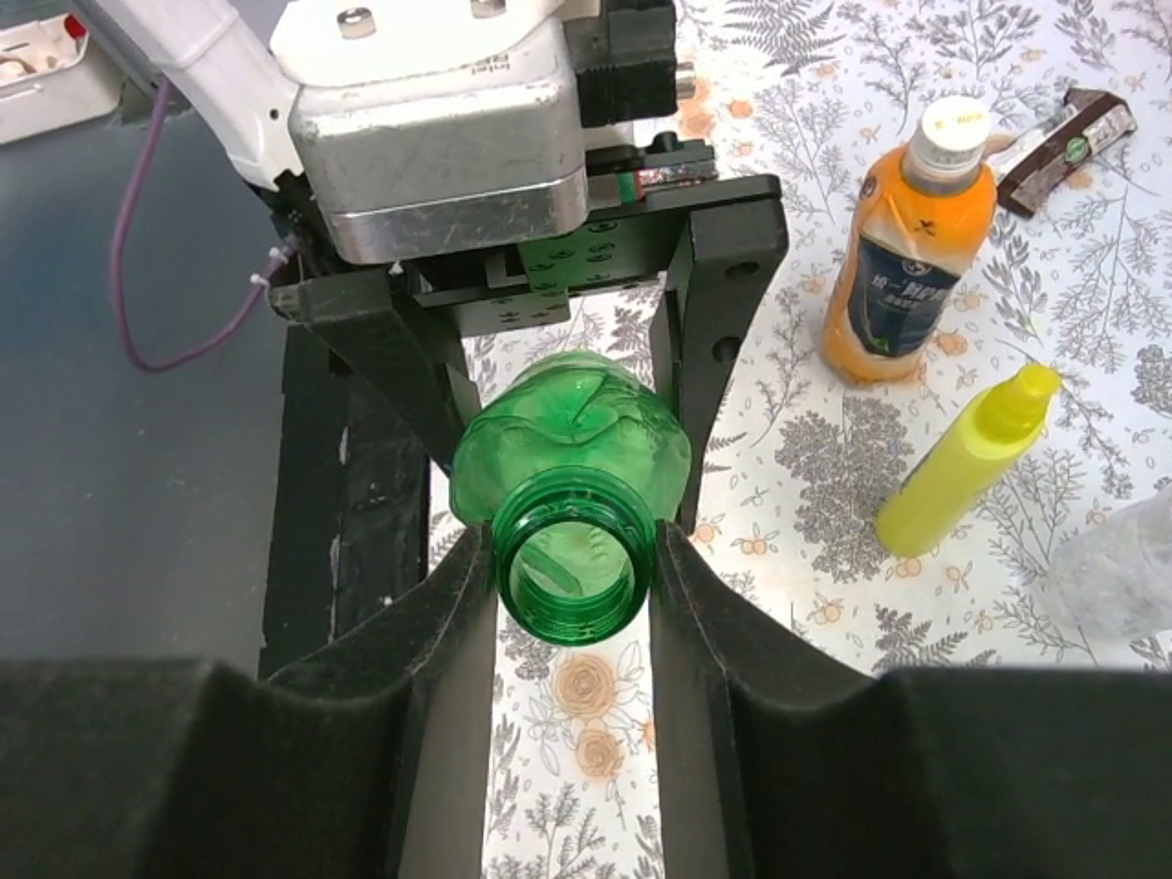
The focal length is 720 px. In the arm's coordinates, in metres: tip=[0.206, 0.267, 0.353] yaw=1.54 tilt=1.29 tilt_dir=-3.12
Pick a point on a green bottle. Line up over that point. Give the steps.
Green bottle: at (575, 575)
Where the gripper would land: (580, 539)
Gap right in the picture: about 0.000 m
Gap up in the picture: about -0.009 m
Picture right, in the arm's axes = (cos(yaw), sin(yaw)) = (cos(1.54), sin(1.54)) = (0.031, 1.000)
Picture up, in the arm's axes = (-sin(yaw), cos(yaw)) = (-1.000, 0.031)
Move = gap right * picture right + gap up * picture up = 0.000 * (0.031, 1.000) + (-0.009) * (-1.000, 0.031) = (0.009, 0.000) m
Goal = tip + move = (0.206, 0.267) + (0.009, 0.000) = (0.215, 0.267) m
Length of the move = sqrt(0.009^2 + 0.000^2) = 0.009 m
Lined up already (within 0.02 m)? 0.009 < 0.02, so yes
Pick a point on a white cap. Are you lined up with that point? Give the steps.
White cap: at (945, 147)
Where the gripper would land: (580, 539)
Gap right in the picture: about 0.140 m
Gap up in the picture: about 0.202 m
Picture right, in the arm's axes = (cos(yaw), sin(yaw)) = (cos(1.54), sin(1.54)) = (0.031, 1.000)
Picture up, in the arm's axes = (-sin(yaw), cos(yaw)) = (-1.000, 0.031)
Move = gap right * picture right + gap up * picture up = 0.140 * (0.031, 1.000) + 0.202 * (-1.000, 0.031) = (-0.198, 0.146) m
Goal = tip + move = (0.206, 0.267) + (-0.198, 0.146) = (0.008, 0.413) m
Length of the move = sqrt((-0.198)^2 + 0.146^2) = 0.246 m
Lined up (within 0.02 m)? 0.246 >= 0.02, so no
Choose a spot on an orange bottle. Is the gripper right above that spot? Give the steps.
Orange bottle: at (929, 193)
Where the gripper would land: (580, 539)
Gap right in the picture: about 0.139 m
Gap up in the picture: about 0.201 m
Picture right, in the arm's axes = (cos(yaw), sin(yaw)) = (cos(1.54), sin(1.54)) = (0.031, 1.000)
Picture up, in the arm's axes = (-sin(yaw), cos(yaw)) = (-1.000, 0.031)
Move = gap right * picture right + gap up * picture up = 0.139 * (0.031, 1.000) + 0.201 * (-1.000, 0.031) = (-0.197, 0.145) m
Goal = tip + move = (0.206, 0.267) + (-0.197, 0.145) = (0.009, 0.412) m
Length of the move = sqrt((-0.197)^2 + 0.145^2) = 0.245 m
Lined up (within 0.02 m)? 0.245 >= 0.02, so no
